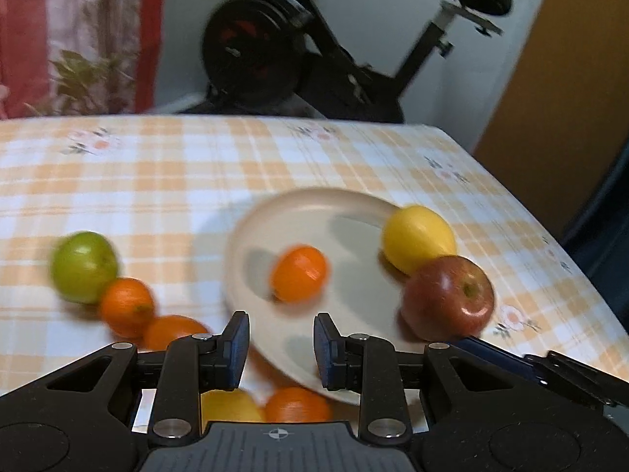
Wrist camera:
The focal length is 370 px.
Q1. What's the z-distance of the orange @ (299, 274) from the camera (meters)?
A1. Depth: 0.224 m.

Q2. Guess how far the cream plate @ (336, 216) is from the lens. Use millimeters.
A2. 316 mm, roughly.

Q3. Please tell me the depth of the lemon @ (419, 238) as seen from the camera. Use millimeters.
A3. It's 254 mm away.

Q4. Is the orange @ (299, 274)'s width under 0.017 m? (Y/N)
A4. N

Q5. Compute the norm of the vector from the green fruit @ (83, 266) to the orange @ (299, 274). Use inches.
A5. Around 5.2 in.

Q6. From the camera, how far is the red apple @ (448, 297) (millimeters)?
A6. Approximately 203 mm.

